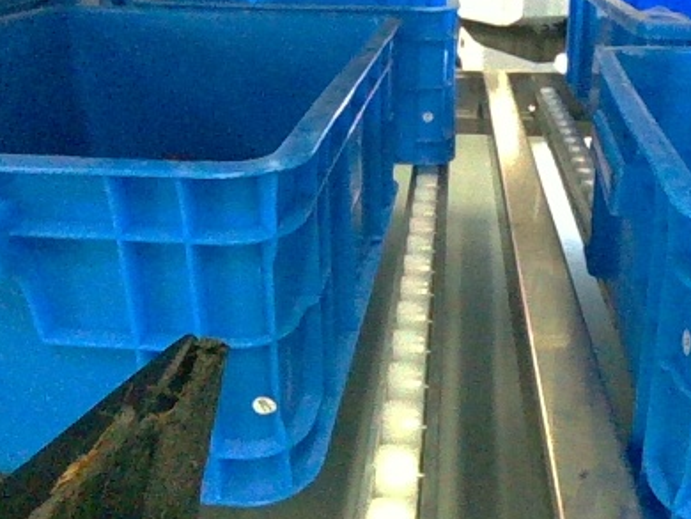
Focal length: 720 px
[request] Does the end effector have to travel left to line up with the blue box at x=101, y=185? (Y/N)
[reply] Y
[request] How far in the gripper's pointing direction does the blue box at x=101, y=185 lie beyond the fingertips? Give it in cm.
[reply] 14.8
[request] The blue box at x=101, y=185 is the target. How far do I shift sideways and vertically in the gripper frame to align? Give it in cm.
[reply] 13.3 left, 5.5 down
